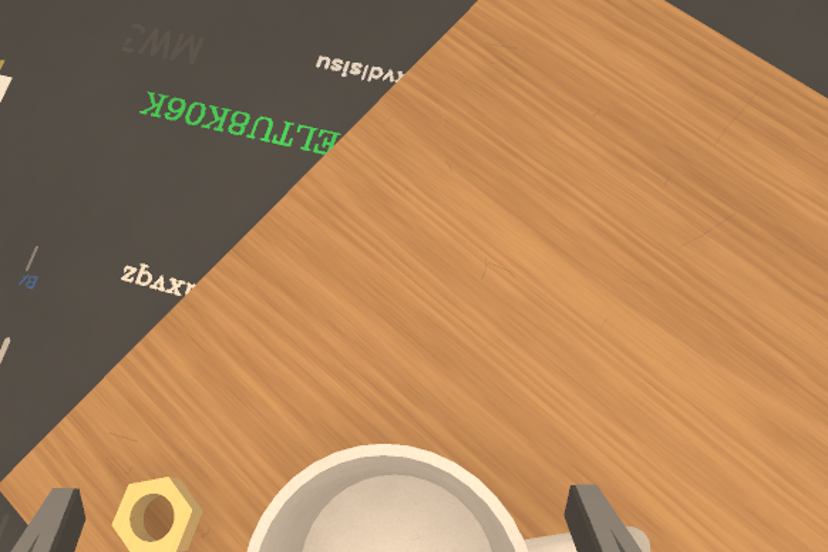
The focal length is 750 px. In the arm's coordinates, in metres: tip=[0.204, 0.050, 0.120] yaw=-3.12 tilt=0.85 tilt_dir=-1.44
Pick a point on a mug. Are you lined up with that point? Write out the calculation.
Mug: at (397, 547)
Spot straight below the gripper: (377, 514)
Gap right in the picture ≈ 0.007 m
Gap up in the picture ≈ -0.010 m
Picture right, in the arm's axes = (cos(yaw), sin(yaw)) = (cos(-3.12), sin(-3.12)) = (-1.000, -0.022)
Picture up, in the arm's axes = (-sin(yaw), cos(yaw)) = (0.022, -1.000)
Move = gap right × picture right + gap up × picture up = 0.007 × (-1.000, -0.022) + (-0.010) × (0.022, -1.000) = (-0.007, 0.010) m
Goal = tip + move = (0.204, 0.050) + (-0.007, 0.010) = (0.197, 0.060) m
Distance to move = √((-0.007)² + 0.010²) = 0.012 m
Lined up (within 0.02 m)? 0.012 < 0.02, so yes
